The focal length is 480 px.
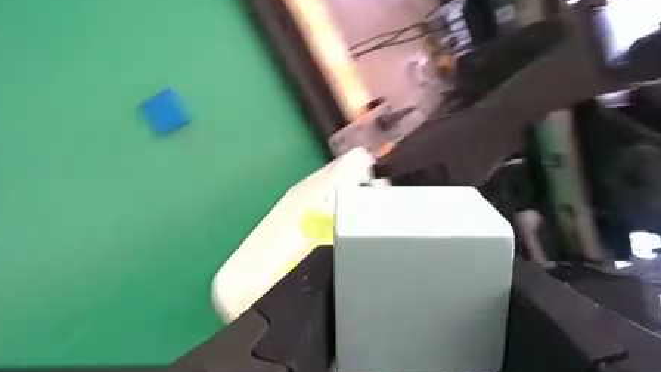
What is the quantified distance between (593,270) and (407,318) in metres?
0.123

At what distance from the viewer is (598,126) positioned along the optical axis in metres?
0.170

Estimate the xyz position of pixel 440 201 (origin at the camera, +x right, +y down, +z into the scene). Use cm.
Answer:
(2.3, 0.3, 10.0)

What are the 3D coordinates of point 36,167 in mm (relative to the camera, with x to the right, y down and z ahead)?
(-183, -12, 309)

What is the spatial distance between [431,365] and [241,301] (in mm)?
307

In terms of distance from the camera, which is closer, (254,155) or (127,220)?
(127,220)

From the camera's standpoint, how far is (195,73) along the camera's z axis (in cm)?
44.5

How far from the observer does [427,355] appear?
8.4 centimetres

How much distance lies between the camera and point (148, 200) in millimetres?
362

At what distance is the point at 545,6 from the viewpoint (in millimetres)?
165

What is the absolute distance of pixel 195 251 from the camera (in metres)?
0.379

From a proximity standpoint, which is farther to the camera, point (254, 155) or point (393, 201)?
point (254, 155)

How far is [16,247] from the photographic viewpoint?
0.937 feet

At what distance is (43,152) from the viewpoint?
31.6 cm

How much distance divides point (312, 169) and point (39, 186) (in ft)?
0.913

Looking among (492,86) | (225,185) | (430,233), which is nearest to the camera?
(430,233)

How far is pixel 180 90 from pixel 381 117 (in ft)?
0.967
